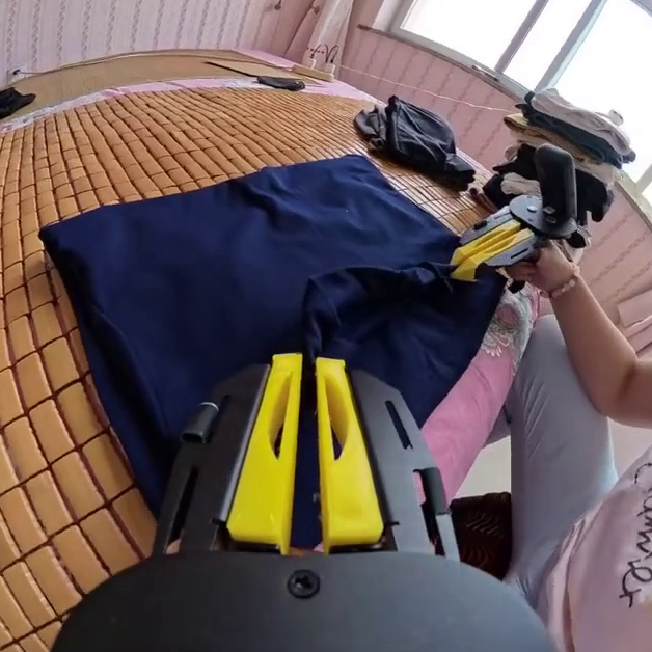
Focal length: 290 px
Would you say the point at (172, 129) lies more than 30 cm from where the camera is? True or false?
True.
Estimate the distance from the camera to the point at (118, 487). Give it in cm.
13.0 cm.
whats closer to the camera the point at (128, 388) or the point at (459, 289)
The point at (128, 388).
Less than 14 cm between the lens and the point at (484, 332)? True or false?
False.
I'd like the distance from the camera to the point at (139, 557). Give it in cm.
11.2 cm.
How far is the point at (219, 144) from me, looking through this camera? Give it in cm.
40.9 cm.
